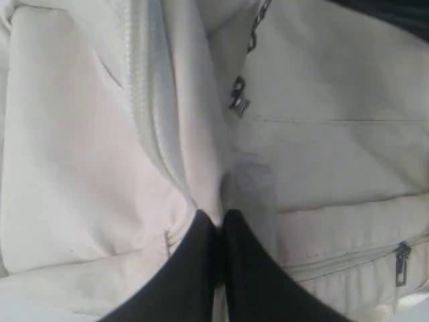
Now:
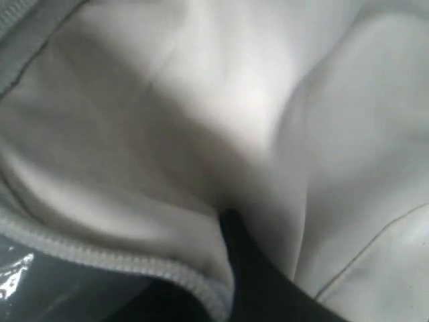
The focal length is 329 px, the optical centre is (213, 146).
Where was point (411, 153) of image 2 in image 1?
[368, 126]
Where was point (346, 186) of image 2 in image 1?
[324, 130]
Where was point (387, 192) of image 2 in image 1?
[348, 141]
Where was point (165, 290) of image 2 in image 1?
on the gripper
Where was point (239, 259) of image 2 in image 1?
on the gripper
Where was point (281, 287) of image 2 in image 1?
on the gripper
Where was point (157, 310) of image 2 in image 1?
on the gripper
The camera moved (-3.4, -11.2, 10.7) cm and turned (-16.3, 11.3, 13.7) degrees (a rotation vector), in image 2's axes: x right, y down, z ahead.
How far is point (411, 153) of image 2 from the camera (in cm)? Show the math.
Match in image 1: (368, 126)
Lens distortion: small
Corrected for the turn = (368, 126) rotated by (16.3, -11.3, -13.7) degrees = (283, 3)
Parallax in y = 3 − 153 = -150 px
Pixels from centre = 3 − 146 = -143 px
Depth = (focal length × move down − pixels from centre × move ahead) / parallax = (329 × (-11.2) − (-143) × 10.7) / (-150) = (-3684.8 − (-1530.1)) / (-150) = -2154.7 / (-150) = 14.4 cm
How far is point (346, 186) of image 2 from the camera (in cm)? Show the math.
Match in image 1: (324, 130)
Lens distortion: small
Corrected for the turn = (324, 130) rotated by (16.3, -11.3, -13.7) degrees = (242, 16)
Parallax in y = 16 − 186 = -170 px
Pixels from centre = 16 − 146 = -130 px
Depth = (focal length × move down − pixels from centre × move ahead) / parallax = (329 × (-11.2) − (-130) × 10.7) / (-170) = (-3684.8 − (-1391)) / (-170) = -2293.8 / (-170) = 13.5 cm
